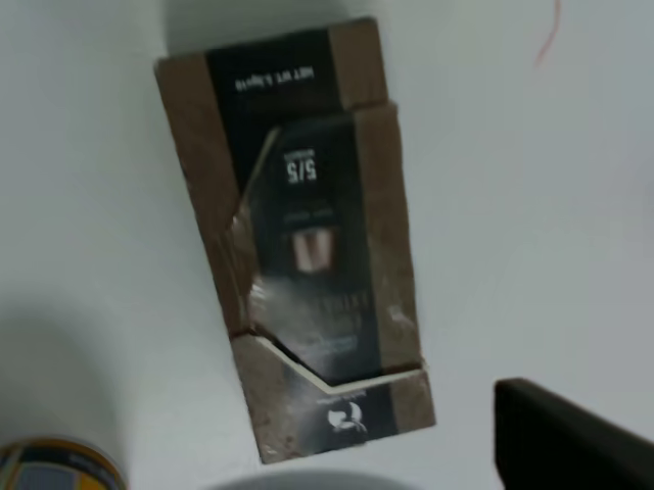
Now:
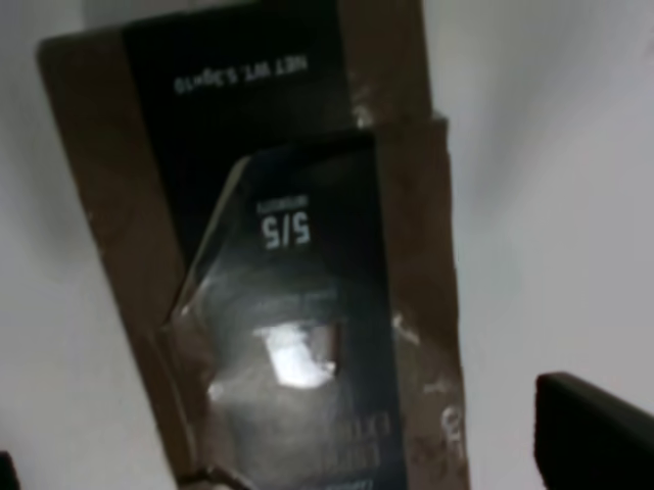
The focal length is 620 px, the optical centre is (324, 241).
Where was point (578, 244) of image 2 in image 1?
[530, 198]
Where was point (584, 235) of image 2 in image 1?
[534, 191]
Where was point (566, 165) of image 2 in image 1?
[519, 144]
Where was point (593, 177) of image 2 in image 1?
[538, 151]
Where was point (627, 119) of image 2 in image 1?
[559, 113]
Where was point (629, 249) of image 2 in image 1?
[566, 202]
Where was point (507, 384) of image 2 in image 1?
[485, 299]
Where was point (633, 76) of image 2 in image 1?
[561, 83]
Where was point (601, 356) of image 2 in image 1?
[551, 280]
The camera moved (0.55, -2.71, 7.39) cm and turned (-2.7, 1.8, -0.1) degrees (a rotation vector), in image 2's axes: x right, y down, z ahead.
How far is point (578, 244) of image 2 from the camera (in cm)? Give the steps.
In image 1: (530, 198)
Lens distortion: small
Corrected for the turn = (530, 198) rotated by (2.7, -1.8, 0.1) degrees = (510, 169)
Disparity in y = 169 - 244 = -75 px
Pixels from centre = 169 - 241 = -72 px
Depth = (focal length * move down - pixels from centre * move ahead) / disparity = (620 * (-2.71) - (-72) * 7.39) / (-75) = (-1680.2 - (-532.08)) / (-75) = -1148.12 / (-75) = 15.3 cm
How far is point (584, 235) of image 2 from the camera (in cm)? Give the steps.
In image 1: (534, 191)
Lens distortion: small
Corrected for the turn = (534, 191) rotated by (2.7, -1.8, 0.1) degrees = (514, 162)
Disparity in y = 162 - 235 = -73 px
Pixels from centre = 162 - 241 = -79 px
Depth = (focal length * move down - pixels from centre * move ahead) / disparity = (620 * (-2.71) - (-79) * 7.39) / (-73) = (-1680.2 - (-583.81)) / (-73) = -1096.39 / (-73) = 15.0 cm
